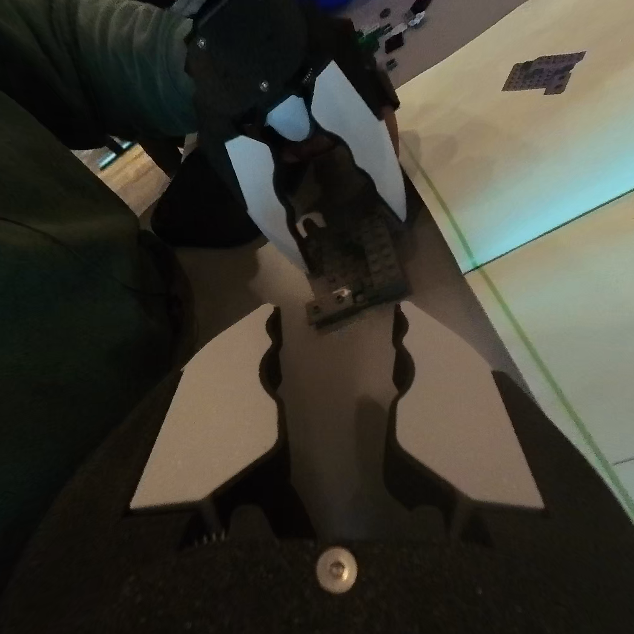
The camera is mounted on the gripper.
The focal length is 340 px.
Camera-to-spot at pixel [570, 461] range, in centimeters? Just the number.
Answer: 6.5
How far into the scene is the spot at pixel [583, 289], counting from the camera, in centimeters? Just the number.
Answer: 14.2
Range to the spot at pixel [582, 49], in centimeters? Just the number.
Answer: 18.9
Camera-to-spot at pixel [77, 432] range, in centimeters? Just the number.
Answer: 21.9
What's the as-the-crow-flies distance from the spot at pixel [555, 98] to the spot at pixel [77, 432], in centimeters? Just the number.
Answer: 33.5
